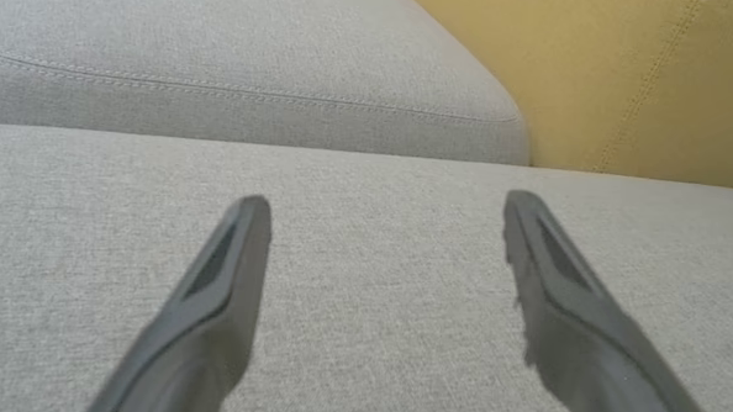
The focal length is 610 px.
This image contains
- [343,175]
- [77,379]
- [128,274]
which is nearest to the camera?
[77,379]

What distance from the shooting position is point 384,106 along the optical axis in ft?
1.808

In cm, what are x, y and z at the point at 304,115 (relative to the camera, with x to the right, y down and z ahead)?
(-5.4, -7.9, 51.7)

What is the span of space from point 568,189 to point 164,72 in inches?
12.60

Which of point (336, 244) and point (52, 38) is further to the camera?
point (52, 38)

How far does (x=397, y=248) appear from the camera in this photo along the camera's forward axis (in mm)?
291

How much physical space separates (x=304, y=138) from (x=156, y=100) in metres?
0.124

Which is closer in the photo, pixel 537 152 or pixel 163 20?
pixel 163 20

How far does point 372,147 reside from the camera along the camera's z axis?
1.799 feet

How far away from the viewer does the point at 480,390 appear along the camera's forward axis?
0.226 meters

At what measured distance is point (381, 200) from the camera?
33.1cm

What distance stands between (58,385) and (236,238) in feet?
0.408

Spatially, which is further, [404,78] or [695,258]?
[404,78]

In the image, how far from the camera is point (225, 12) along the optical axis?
1.785ft

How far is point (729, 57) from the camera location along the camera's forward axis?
1.882 ft

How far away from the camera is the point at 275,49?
21.00 inches

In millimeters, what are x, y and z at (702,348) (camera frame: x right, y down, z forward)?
(160, 68, 286)

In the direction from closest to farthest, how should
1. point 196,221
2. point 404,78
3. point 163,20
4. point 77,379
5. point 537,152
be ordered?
point 77,379
point 196,221
point 163,20
point 404,78
point 537,152

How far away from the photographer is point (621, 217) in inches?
15.66

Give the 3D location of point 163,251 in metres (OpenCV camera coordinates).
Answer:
(-0.082, 0.018, 0.246)

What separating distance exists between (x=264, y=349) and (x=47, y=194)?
0.406 ft

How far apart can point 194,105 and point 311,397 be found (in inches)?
13.02

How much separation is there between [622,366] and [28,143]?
0.307 meters
